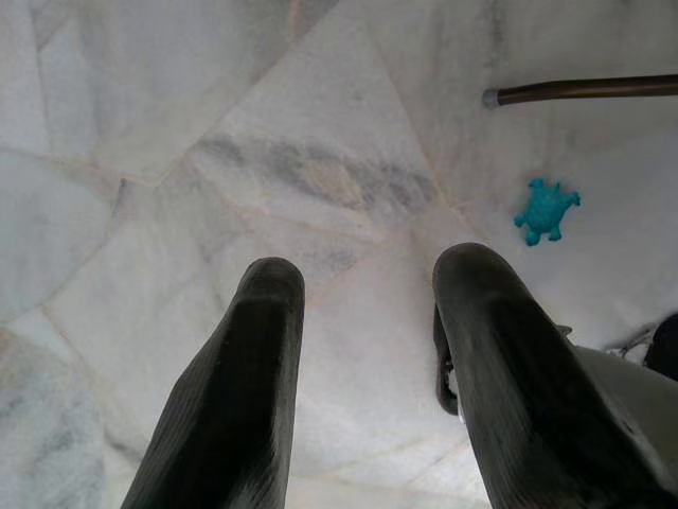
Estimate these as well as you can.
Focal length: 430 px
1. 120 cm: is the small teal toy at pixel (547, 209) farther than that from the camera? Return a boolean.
False
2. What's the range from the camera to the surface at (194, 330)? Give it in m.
0.728 m.
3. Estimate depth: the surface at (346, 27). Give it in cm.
68.1 cm.
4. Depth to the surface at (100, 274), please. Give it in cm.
76.0 cm.
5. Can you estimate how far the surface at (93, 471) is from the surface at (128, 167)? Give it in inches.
21.6 in.
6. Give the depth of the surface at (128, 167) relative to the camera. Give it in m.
0.749 m.
